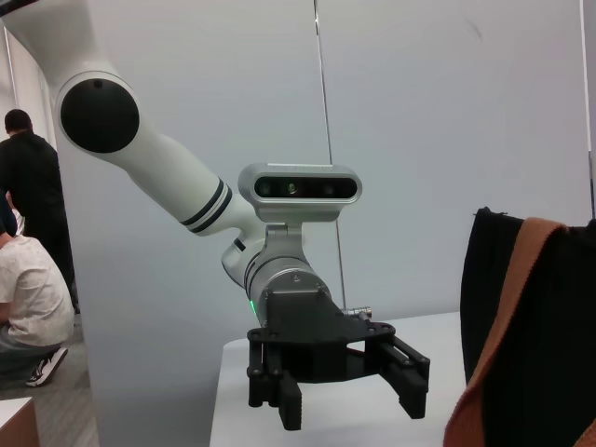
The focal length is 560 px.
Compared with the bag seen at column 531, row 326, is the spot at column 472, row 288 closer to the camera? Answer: No.
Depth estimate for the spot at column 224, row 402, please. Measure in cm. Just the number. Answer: 61.5
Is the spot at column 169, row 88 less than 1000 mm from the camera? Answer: Yes.
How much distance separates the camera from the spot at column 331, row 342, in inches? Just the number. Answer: 14.5
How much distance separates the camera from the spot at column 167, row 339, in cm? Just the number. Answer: 84.5
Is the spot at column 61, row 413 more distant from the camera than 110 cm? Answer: Yes.
